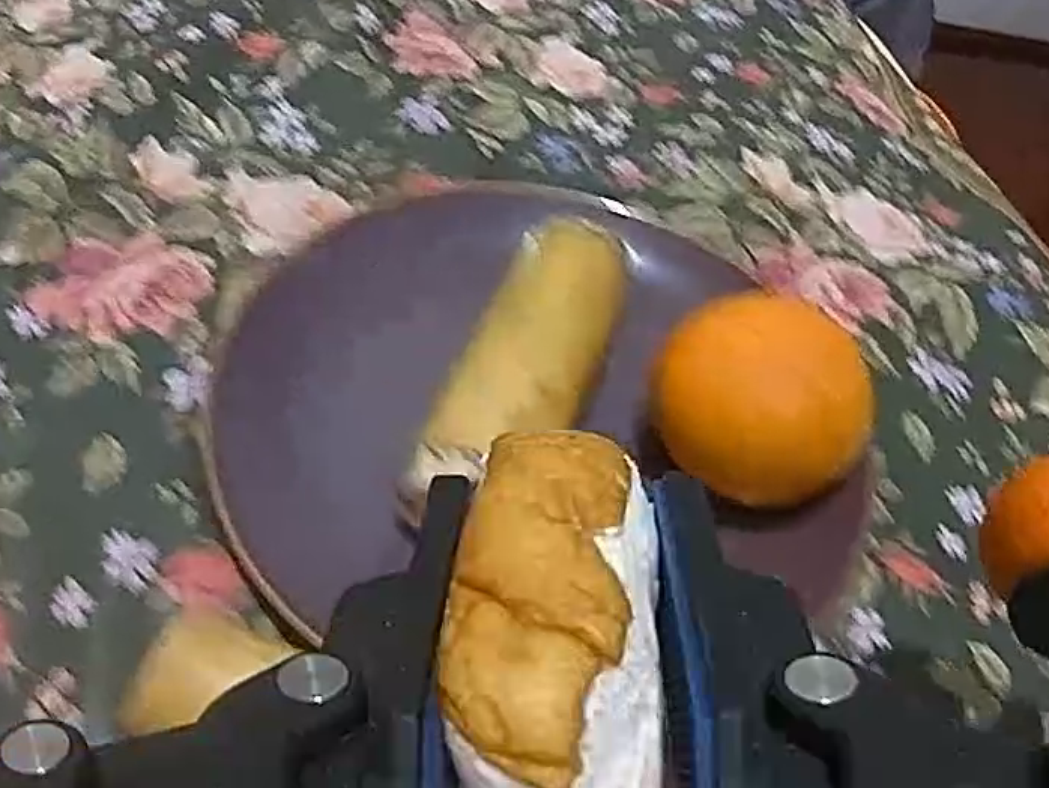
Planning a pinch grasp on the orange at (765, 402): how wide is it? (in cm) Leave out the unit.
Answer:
6.1
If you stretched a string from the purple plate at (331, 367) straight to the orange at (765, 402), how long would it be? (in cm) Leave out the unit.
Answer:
12.7
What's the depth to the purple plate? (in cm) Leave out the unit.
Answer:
26.9
